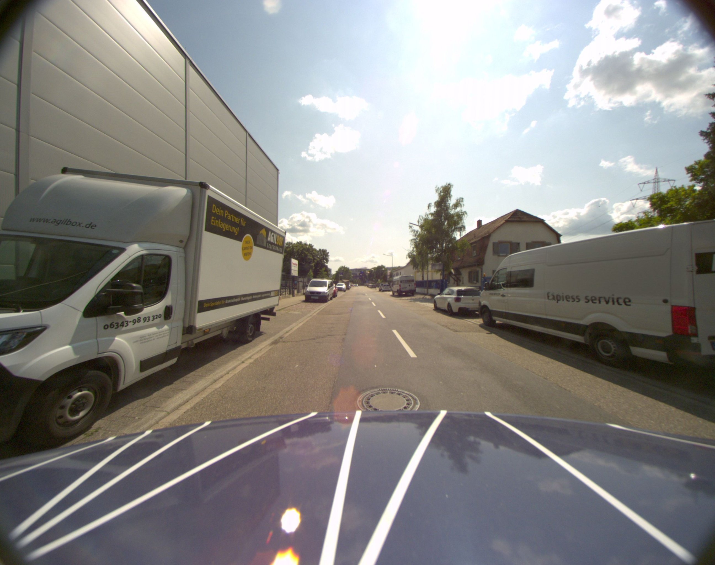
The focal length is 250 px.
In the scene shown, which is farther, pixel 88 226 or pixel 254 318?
pixel 254 318

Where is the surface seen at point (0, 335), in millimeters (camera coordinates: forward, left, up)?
(2152, 3072, -428)

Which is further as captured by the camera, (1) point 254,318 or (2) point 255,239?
(1) point 254,318

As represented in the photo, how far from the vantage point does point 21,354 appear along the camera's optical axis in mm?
2145

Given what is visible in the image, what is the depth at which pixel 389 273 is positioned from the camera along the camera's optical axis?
242 ft

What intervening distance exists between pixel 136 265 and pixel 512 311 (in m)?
8.73

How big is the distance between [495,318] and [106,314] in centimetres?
945

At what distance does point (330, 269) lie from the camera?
7660 centimetres

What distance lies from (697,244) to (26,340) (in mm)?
8013

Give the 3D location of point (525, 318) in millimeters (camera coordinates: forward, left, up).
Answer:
(7062, -4687, -935)

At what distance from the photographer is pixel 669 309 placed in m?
3.81

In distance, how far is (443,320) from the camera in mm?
11454

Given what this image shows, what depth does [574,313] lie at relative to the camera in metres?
5.39

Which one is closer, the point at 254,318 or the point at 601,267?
the point at 601,267

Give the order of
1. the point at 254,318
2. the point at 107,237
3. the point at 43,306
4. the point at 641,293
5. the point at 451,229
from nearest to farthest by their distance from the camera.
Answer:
the point at 43,306 → the point at 107,237 → the point at 641,293 → the point at 254,318 → the point at 451,229

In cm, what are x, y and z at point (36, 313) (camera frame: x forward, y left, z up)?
(233, 299, -26)

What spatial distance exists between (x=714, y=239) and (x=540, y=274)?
2.91m

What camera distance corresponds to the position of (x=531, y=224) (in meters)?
26.5

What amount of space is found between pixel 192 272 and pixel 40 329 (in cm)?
176

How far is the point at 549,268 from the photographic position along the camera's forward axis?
6.20 metres

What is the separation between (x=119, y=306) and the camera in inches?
106

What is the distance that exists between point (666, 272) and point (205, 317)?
24.1 feet

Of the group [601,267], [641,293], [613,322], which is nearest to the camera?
[641,293]
